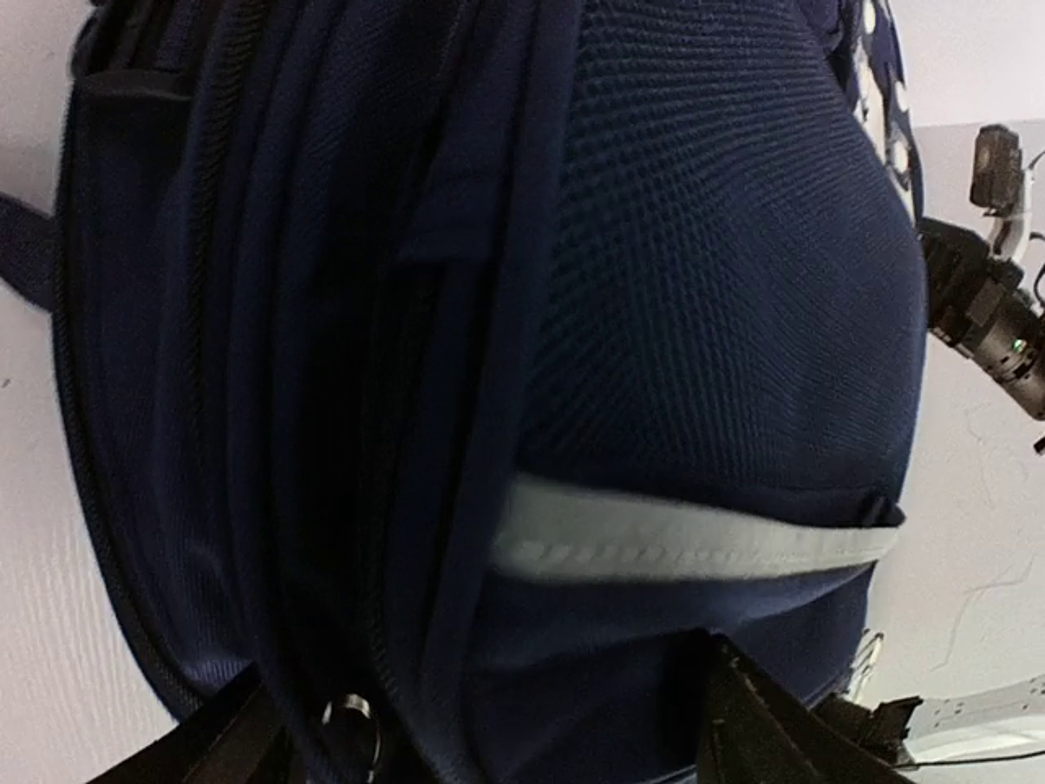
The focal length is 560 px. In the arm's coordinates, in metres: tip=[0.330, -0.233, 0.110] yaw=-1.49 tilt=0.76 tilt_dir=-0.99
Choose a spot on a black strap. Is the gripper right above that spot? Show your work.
Black strap: pixel (30, 253)
Where the gripper would land: (510, 663)
Error right in the image: about -0.085 m
Error up in the image: about 0.085 m
Image right, in the arm's axes = (cos(yaw), sin(yaw)) = (cos(-1.49), sin(-1.49)) = (0.081, -0.997)
Image up, in the arm's axes = (-sin(yaw), cos(yaw)) = (0.997, 0.081)
Move = error right * image right + error up * image up = -0.085 * (0.081, -0.997) + 0.085 * (0.997, 0.081) = (0.078, 0.092) m
Target = tip + move = (0.330, -0.233) + (0.078, 0.092) = (0.408, -0.141) m
Distance to move = sqrt(0.078^2 + 0.092^2) = 0.121 m
Lined up (within 0.02 m)? 0.121 >= 0.02, so no
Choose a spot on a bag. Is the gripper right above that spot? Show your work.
Bag: pixel (492, 327)
Where the gripper would land: (510, 663)
Error right in the image: about -0.018 m
Error up in the image: about 0.061 m
Image right, in the arm's axes = (cos(yaw), sin(yaw)) = (cos(-1.49), sin(-1.49)) = (0.081, -0.997)
Image up, in the arm's axes = (-sin(yaw), cos(yaw)) = (0.997, 0.081)
Move = error right * image right + error up * image up = -0.018 * (0.081, -0.997) + 0.061 * (0.997, 0.081) = (0.059, 0.023) m
Target = tip + move = (0.330, -0.233) + (0.059, 0.023) = (0.389, -0.210) m
Distance to move = sqrt(0.059^2 + 0.023^2) = 0.063 m
Lined up (within 0.02 m)? 0.063 >= 0.02, so no
